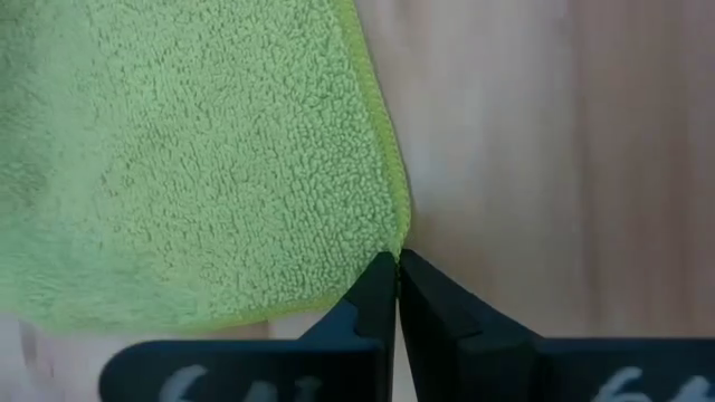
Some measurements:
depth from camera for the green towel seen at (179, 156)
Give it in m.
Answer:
0.116 metres
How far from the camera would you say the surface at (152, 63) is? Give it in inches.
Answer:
4.4 inches
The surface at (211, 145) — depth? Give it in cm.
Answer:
11.4 centimetres
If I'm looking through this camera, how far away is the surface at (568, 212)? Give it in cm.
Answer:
9.1 centimetres
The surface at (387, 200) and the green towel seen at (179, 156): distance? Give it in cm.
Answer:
6.8 centimetres
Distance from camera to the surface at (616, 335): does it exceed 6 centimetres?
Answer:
yes
